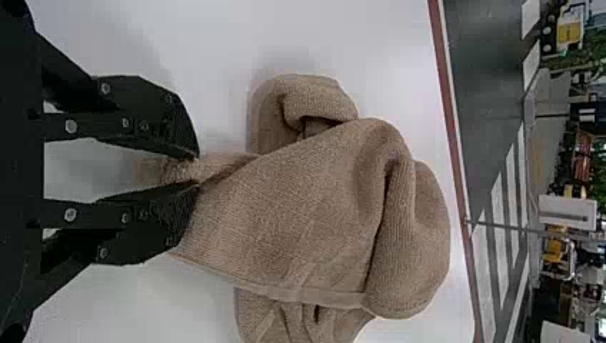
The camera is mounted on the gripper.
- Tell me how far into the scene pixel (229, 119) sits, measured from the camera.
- 0.27 m
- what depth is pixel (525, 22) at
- 5.40 m
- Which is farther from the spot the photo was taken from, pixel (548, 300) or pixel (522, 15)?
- pixel (548, 300)
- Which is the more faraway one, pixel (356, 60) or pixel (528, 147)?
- pixel (528, 147)
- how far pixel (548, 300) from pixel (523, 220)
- 2.92 m
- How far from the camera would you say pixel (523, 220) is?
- 5.96 m
